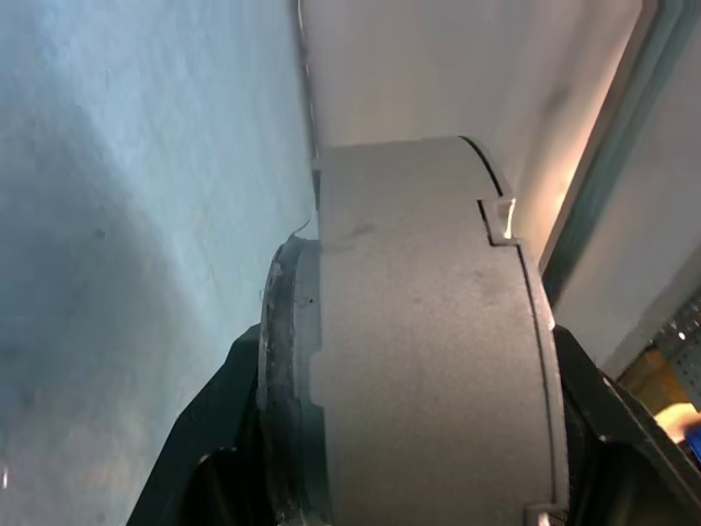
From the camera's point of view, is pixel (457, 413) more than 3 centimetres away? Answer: Yes
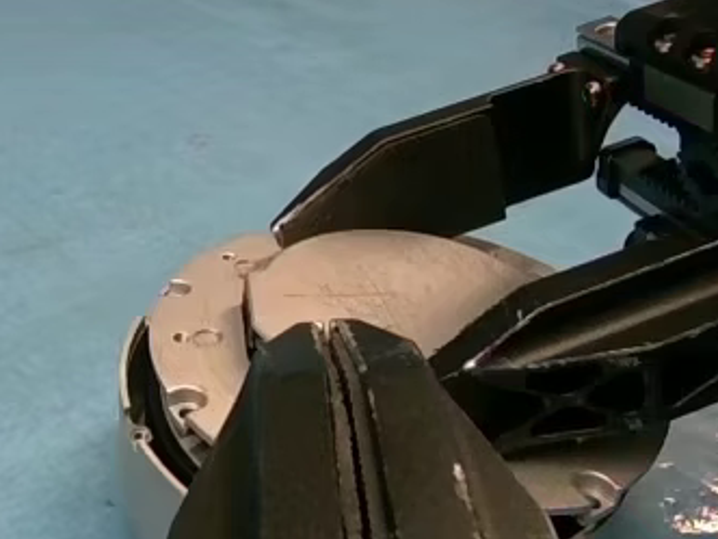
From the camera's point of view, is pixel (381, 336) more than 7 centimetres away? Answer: Yes
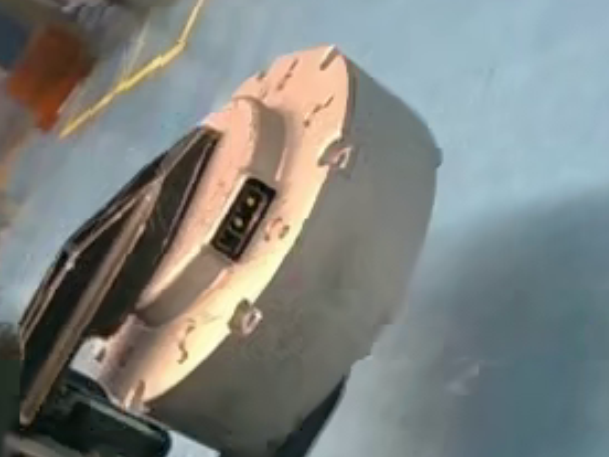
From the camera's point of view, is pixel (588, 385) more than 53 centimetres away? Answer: No
